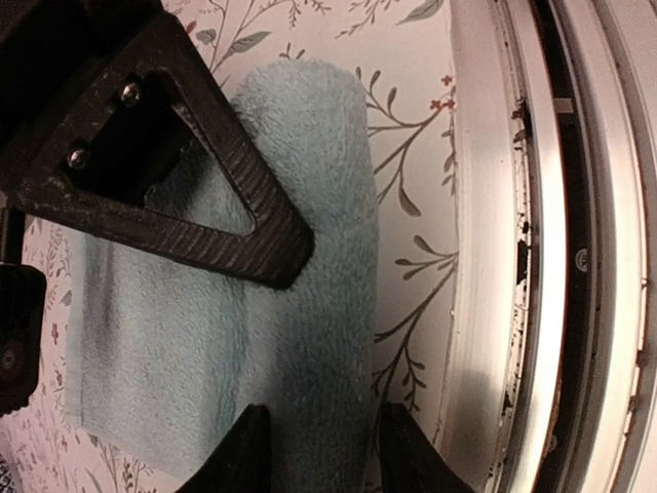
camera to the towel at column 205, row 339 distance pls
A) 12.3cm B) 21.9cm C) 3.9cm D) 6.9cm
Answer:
A
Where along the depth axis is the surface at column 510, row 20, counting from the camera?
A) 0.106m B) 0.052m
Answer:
A
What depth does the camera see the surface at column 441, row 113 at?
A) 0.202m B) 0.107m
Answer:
B
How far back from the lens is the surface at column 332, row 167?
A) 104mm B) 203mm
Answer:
A
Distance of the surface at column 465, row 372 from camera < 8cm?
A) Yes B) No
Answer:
B
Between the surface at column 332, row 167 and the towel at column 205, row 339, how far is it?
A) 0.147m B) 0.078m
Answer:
B
